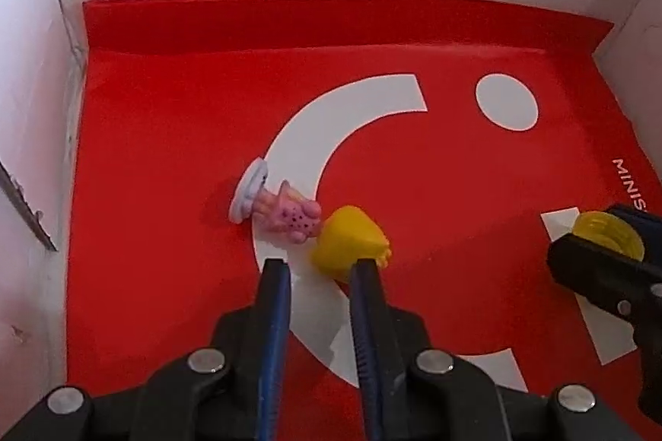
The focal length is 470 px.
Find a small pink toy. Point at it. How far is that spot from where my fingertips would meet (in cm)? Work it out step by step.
Where the fingertips would meet: at (318, 276), depth ≈ 13.1 cm
Small pink toy: at (286, 212), depth ≈ 13.5 cm
Ahead = object depth - fingertip depth = 13.5 - 13.1 = 0.4 cm
Right of the fingertips ≈ -0.9 cm
Down from the fingertips ≈ -1.8 cm
Distance = √(ahead² + right² + down²) = √(0.4² + (-0.9)² + (-1.8)²) = 2.1 cm
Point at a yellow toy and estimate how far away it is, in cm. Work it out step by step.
Pixel: (349, 236)
Opposite edges: (324, 274), (375, 223)
Apparent size = √((375 - 324)² + (274 - 223)²) = 72 px
Actual size ≈ 2.1 cm
Distance = focal length · actual size / apparent size = 470 · 2.1 / 72 = 13.7 cm
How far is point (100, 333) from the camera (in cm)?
11.7
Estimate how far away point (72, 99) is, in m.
0.157
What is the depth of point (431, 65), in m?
0.202
